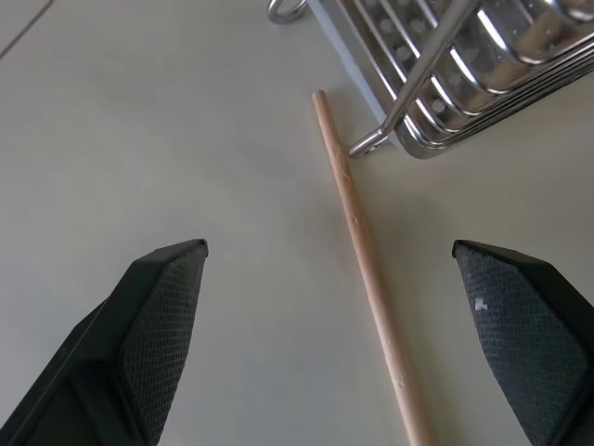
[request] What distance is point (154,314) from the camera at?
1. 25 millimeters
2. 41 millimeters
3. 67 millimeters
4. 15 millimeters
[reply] 3.
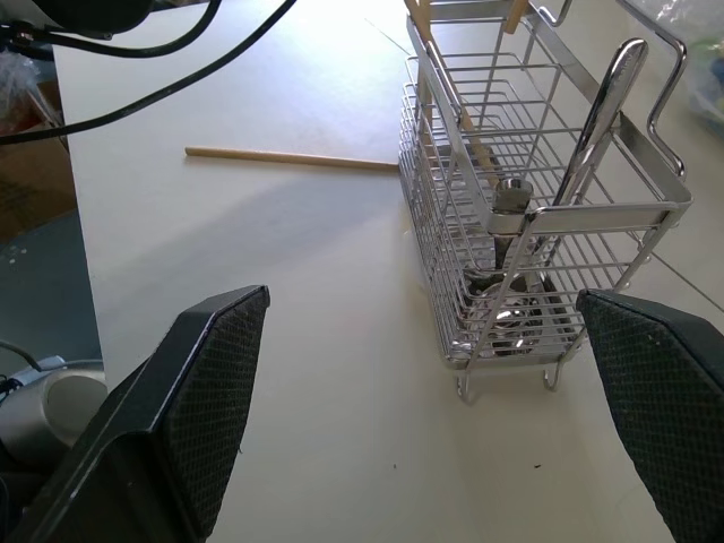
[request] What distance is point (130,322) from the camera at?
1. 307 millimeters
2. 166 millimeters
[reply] 1.
